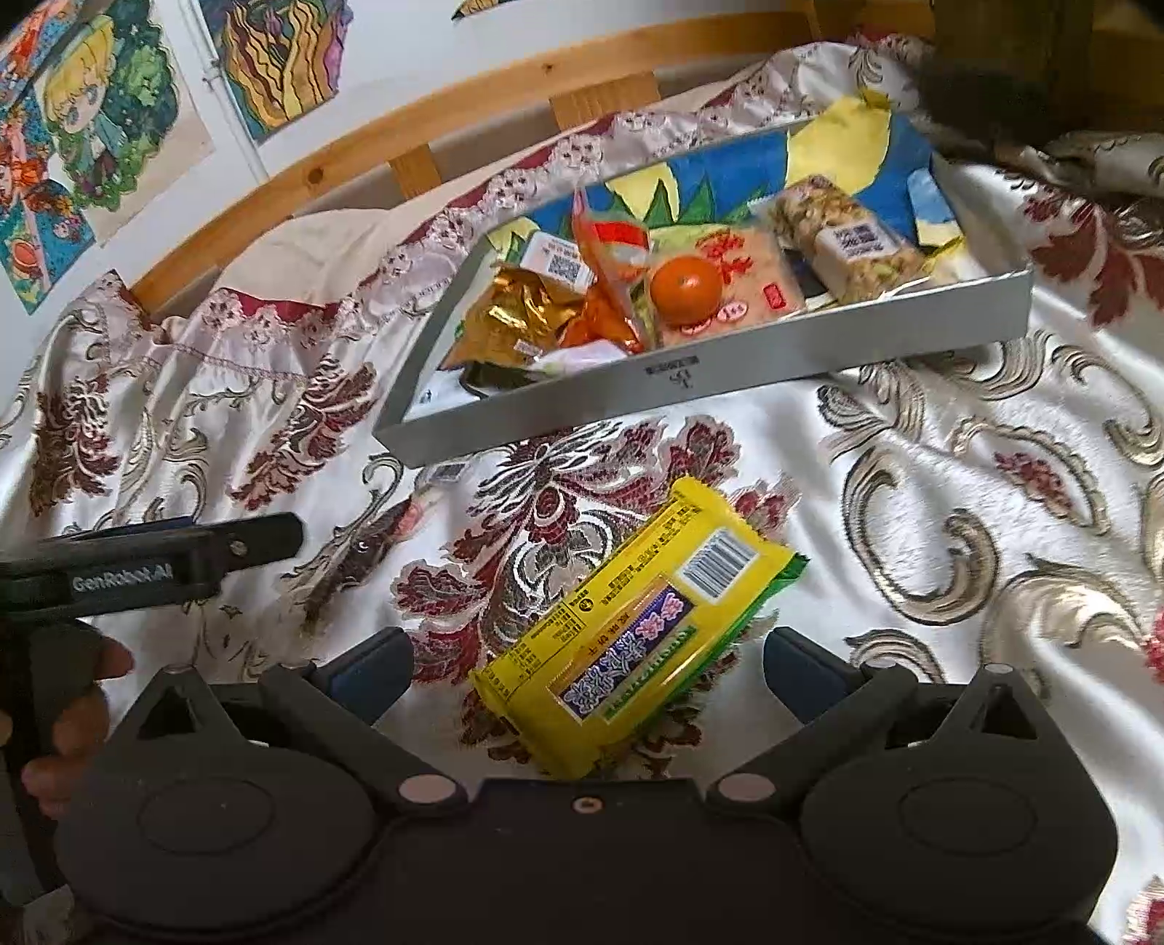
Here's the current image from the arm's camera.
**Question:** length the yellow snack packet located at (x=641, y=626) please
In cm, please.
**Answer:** My estimate is 10.6 cm.

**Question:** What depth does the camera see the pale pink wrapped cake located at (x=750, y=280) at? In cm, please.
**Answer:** It's roughly 24.5 cm from the lens.

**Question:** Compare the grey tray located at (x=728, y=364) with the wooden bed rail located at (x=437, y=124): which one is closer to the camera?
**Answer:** The closer one is the grey tray.

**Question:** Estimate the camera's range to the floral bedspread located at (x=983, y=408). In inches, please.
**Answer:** Maybe 7.7 in.

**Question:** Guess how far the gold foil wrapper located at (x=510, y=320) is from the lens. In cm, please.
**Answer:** About 28.0 cm.

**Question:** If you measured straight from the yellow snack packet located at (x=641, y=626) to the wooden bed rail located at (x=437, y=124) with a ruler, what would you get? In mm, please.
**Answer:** Close to 571 mm.

